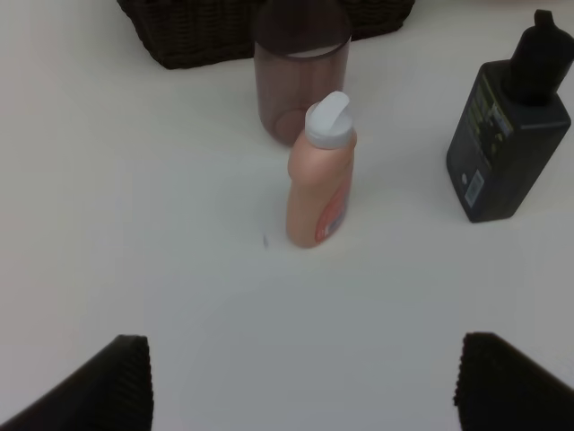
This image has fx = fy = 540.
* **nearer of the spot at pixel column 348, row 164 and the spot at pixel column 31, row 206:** spot at pixel column 348, row 164
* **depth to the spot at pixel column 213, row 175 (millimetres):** 432
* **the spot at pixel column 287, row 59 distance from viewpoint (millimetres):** 361
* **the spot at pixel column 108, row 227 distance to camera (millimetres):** 401
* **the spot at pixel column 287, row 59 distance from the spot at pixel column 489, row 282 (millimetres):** 211
